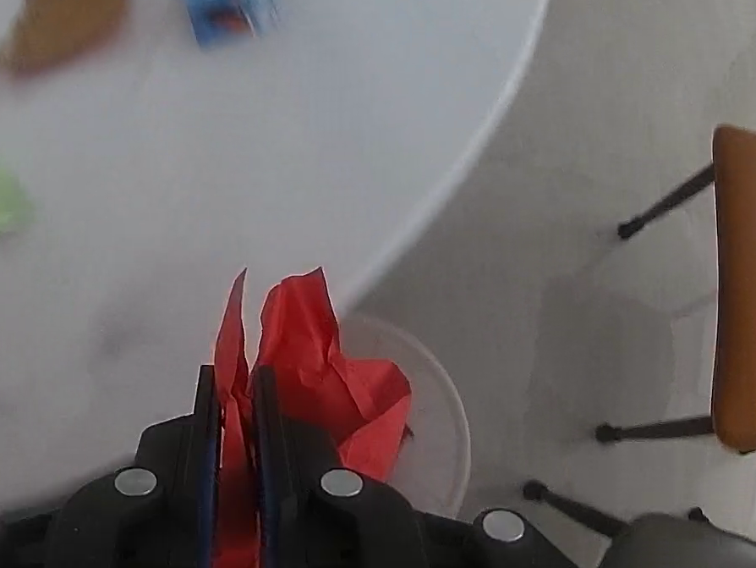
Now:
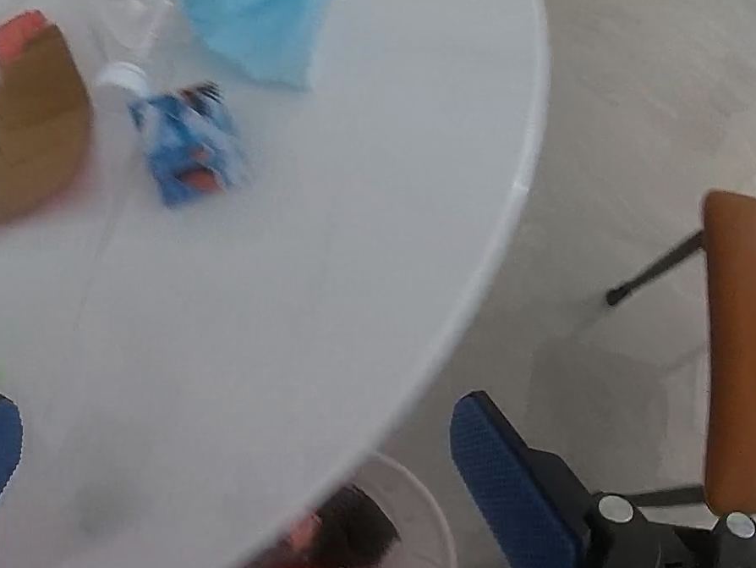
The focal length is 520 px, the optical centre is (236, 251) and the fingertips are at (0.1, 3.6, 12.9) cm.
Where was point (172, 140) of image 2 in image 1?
out of view
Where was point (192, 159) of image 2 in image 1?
[225, 2]
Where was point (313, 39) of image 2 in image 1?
out of view
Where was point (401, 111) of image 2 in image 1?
out of view
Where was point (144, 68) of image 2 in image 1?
out of view
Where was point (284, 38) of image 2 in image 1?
out of view
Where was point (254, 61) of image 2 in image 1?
out of view
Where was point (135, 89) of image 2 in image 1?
out of view
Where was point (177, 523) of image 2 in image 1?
[196, 335]
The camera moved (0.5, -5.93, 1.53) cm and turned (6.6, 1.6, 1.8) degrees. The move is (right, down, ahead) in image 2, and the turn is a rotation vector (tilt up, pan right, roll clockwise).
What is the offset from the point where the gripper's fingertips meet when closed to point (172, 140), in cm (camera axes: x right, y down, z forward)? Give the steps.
Same point in image 1: out of view, so can't triangulate
Depth ~ 26.9 cm
Right of the camera ~ -3.3 cm
Down from the camera ~ -5.9 cm
Offset = (right, down, depth) - fingertips = (-3.3, -5.9, 26.9) - (0.1, 3.6, 12.9) = (-3.4, -9.5, 14.0) cm
Between the fingers? no
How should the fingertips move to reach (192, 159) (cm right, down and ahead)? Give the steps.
Same point in image 1: (225, 2)
Lens distortion: too large to triangulate
Depth ~ 26.6 cm
Right of the camera = (x - centre x) * depth / focal length = (192 - 236) * 26.6 / 520 = -2.3 cm
Down from the camera = (y - centre y) * depth / focal length = (159 - 251) * 26.6 / 520 = -4.7 cm
Offset = (right, down, depth) - fingertips = (-2.3, -4.7, 26.6) - (0.1, 3.6, 12.9) = (-2.4, -8.3, 13.7) cm
Between the fingers? no
